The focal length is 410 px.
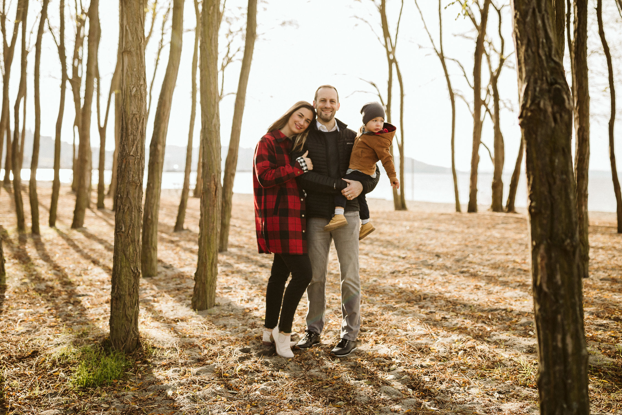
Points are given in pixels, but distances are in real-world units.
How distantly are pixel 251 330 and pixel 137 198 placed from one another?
65.2 inches

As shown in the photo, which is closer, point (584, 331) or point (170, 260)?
point (584, 331)

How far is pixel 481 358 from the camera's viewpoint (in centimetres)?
325

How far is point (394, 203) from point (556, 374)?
1586 centimetres

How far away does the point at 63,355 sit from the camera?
327 cm

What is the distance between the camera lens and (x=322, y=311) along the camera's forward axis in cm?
355

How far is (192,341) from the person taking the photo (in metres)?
3.69

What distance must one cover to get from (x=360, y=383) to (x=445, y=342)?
1.09m

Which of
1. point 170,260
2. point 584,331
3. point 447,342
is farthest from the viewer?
point 170,260

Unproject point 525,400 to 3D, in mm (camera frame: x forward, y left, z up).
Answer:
(2630, -1379, -1238)

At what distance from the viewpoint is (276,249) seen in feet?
10.4

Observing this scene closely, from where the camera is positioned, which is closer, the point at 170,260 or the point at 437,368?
the point at 437,368

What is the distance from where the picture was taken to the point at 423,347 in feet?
11.5

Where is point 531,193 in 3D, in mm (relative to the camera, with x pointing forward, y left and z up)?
(1712, -932, 60)

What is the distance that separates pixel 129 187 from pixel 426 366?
2.72m

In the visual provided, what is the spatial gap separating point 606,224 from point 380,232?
687cm

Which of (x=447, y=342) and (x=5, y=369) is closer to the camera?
(x=5, y=369)

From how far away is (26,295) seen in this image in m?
4.84

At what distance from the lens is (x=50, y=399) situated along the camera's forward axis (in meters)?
2.69

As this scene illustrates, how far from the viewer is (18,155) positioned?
16207mm

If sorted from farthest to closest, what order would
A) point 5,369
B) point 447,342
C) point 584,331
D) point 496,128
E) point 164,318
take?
point 496,128
point 164,318
point 447,342
point 5,369
point 584,331

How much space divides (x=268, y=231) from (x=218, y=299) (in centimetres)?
214

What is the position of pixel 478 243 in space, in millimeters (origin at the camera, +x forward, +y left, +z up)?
(8588, -3546, -753)
